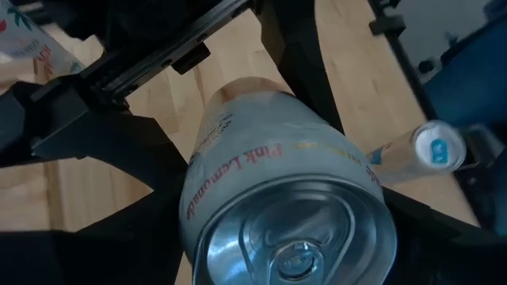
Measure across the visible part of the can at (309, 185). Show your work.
Physical size ≈ 6.1 cm
Edges: (184, 185), (379, 185)
Size in the image = 379 - 184 = 195 px
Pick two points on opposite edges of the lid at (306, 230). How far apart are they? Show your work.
Physical size ≈ 5.5 cm
Edges: (203, 230), (394, 230)
Size in the image = 394 - 203 = 191 px
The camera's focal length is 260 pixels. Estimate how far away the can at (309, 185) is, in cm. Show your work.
Distance = focal length × physical size / size in the image = 260 × 6.1 / 195 = 8.1 cm
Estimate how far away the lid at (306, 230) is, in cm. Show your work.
Distance = focal length × physical size / size in the image = 260 × 5.5 / 191 = 7.5 cm
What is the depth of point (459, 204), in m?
0.370
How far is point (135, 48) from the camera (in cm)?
10.7
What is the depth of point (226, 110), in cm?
10.5
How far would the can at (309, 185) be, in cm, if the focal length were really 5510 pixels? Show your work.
Distance = focal length × physical size / size in the image = 5510 × 6.1 / 195 = 172.4 cm
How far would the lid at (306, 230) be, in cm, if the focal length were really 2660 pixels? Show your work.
Distance = focal length × physical size / size in the image = 2660 × 5.5 / 191 = 76.6 cm
